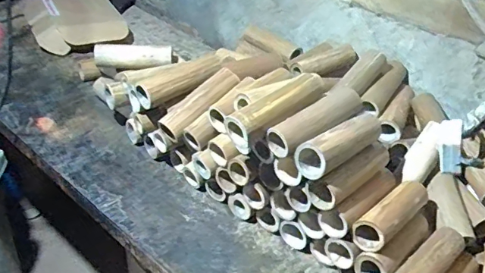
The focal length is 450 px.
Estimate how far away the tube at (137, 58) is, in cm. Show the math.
Endpoints: (93, 56), (172, 57)
Real size ~ 19.3 cm
Size in pixels = sqrt((172 - 93)**2 + (57 - 56)**2) = 79 px
Distance = focal length * real size / size in pixels = 450 * 19.3 / 79 = 109.9 cm
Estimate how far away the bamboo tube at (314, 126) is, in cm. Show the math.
Endpoints: (269, 149), (358, 94)
Real size ~ 17.0 cm
Size in pixels = sqrt((358 - 269)**2 + (149 - 94)**2) = 105 px
Distance = focal length * real size / size in pixels = 450 * 17.0 / 105 = 72.9 cm
